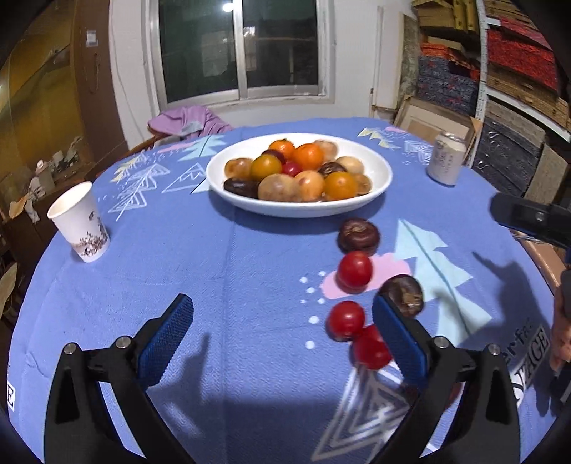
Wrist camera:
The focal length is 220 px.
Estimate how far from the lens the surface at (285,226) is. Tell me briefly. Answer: From the lens, the surface at (285,226) is about 9.3 in away.
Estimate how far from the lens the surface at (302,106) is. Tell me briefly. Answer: From the lens, the surface at (302,106) is about 48.4 in away.
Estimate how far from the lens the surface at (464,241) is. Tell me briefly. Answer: From the lens, the surface at (464,241) is about 8.1 in away.
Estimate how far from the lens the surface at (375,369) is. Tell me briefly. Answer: From the lens, the surface at (375,369) is about 4.4 in away.
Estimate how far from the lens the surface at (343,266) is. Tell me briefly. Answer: From the lens, the surface at (343,266) is about 6.5 in away.
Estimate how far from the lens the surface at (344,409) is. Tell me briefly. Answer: From the lens, the surface at (344,409) is about 4.1 in away.
